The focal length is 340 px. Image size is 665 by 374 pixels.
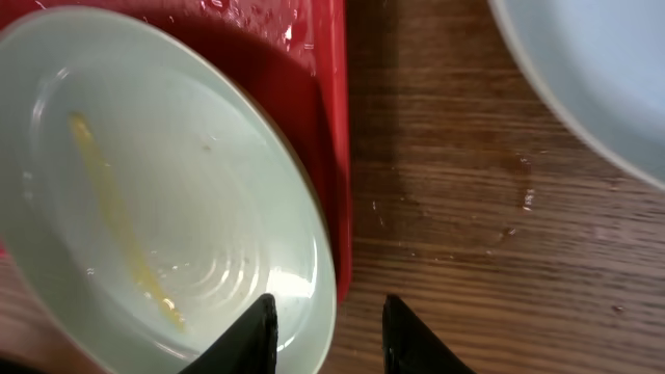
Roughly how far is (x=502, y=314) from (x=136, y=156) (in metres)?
0.17

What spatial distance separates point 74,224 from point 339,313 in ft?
0.47

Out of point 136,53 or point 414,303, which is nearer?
point 136,53

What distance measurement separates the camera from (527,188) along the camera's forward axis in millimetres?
111

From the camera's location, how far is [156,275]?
0.570 feet

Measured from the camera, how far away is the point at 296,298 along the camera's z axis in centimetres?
14.7

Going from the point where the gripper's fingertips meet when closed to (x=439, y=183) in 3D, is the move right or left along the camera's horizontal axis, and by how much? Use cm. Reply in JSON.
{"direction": "right", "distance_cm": 3.9}

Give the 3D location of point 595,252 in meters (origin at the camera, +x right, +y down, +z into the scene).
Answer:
(0.091, 0.023, 0.114)

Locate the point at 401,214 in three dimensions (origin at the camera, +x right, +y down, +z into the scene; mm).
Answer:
(28, 11, 130)

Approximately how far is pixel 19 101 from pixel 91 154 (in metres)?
0.03

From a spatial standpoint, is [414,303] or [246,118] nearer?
[246,118]

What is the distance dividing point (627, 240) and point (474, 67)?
0.250 feet

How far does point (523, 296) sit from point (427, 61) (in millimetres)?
97

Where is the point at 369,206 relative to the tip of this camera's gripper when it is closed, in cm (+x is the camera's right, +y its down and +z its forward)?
(1.6, -2.7, 3.8)

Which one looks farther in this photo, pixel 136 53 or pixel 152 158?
pixel 152 158

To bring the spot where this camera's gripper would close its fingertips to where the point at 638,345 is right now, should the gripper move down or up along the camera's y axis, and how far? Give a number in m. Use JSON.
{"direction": "down", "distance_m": 0.025}

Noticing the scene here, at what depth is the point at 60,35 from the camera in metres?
0.12

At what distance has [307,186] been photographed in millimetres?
117

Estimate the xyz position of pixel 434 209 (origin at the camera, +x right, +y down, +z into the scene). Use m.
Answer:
(0.039, 0.009, 0.125)

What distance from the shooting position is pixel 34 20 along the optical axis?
0.11 metres

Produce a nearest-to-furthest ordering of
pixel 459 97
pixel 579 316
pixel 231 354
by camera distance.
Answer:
pixel 231 354 → pixel 459 97 → pixel 579 316

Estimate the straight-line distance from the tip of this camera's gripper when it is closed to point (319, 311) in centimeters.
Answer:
4.7

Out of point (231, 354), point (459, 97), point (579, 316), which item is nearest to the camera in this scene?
point (231, 354)

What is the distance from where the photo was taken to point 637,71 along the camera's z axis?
0.277 ft

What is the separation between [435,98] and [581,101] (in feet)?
0.12

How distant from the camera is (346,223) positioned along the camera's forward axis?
12.3 centimetres

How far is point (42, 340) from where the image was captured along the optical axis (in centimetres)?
30.9
